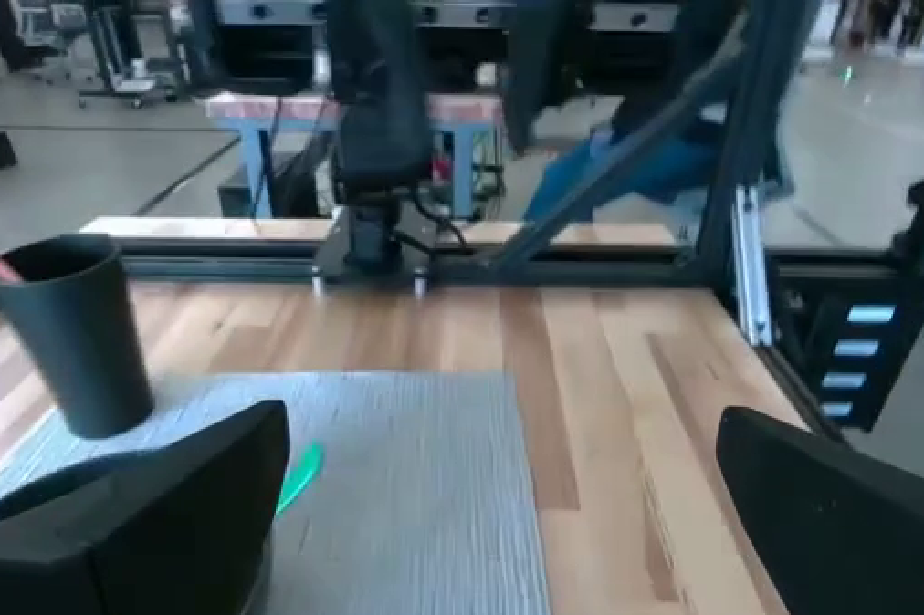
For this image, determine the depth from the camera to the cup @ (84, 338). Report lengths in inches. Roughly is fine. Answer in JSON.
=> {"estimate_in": 15}
